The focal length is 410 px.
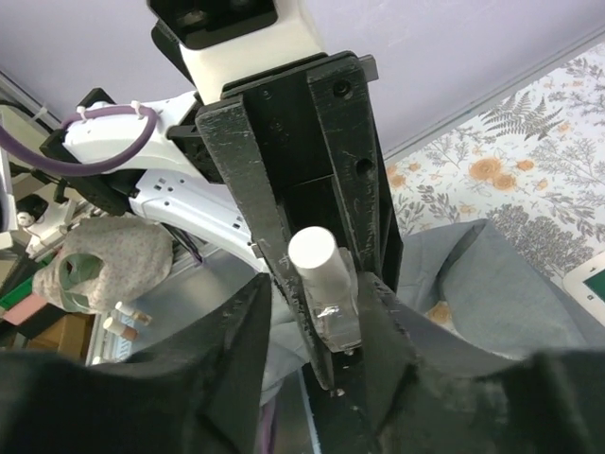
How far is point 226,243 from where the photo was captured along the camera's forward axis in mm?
502

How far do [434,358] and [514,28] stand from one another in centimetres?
80.5

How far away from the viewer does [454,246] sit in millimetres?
472

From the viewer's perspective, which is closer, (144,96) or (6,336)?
(144,96)

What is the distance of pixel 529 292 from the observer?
1.333 ft

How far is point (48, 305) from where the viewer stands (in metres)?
2.048

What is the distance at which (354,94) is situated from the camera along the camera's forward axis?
161 millimetres

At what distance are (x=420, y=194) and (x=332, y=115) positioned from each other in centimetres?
51.4

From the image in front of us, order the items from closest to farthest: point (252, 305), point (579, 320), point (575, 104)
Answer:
point (252, 305) < point (579, 320) < point (575, 104)

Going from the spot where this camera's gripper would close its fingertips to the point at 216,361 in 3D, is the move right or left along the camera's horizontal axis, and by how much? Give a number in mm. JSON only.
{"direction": "left", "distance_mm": 19}

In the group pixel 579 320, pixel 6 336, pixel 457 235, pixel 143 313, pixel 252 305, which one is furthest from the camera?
pixel 6 336

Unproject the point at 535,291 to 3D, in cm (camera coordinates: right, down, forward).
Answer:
(23.7, 6.6, 40.4)

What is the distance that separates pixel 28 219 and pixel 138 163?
1.006 m

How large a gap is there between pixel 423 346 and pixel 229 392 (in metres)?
0.039

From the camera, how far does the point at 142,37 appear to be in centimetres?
59.7

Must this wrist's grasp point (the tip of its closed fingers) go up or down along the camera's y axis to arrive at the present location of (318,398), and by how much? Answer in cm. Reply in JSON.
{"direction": "down", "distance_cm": 20.1}

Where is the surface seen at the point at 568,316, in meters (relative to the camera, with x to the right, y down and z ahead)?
(0.252, 0.085, 0.375)

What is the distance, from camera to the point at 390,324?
92 mm

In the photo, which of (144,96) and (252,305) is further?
(144,96)

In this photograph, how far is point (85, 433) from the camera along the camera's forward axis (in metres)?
0.038

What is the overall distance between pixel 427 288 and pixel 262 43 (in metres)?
0.372

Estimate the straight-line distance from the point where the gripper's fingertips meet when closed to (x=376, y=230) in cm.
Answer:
3.7

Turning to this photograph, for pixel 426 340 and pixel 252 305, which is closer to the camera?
pixel 426 340

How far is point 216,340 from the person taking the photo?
84 mm

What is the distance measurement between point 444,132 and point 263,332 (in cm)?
67.4

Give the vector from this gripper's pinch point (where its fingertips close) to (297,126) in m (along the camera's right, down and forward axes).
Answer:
(-0.006, -0.064, 0.032)

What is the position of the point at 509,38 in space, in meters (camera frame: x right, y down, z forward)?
(0.366, -0.333, 0.707)
